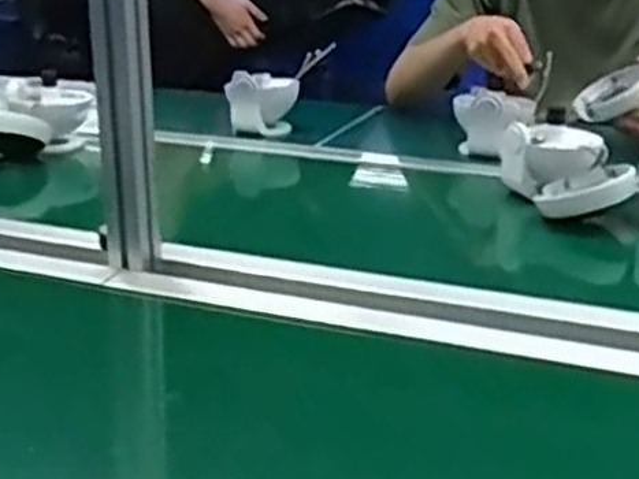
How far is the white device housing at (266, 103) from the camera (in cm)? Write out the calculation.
Opposite edges: (224, 89), (299, 89)
Physical size ≈ 11.6 cm
Size in the image = 299 − 224 = 75 px
Focal length ≈ 940 px
Distance = focal length × physical size / size in the image = 940 × 11.6 / 75 = 145.4 cm
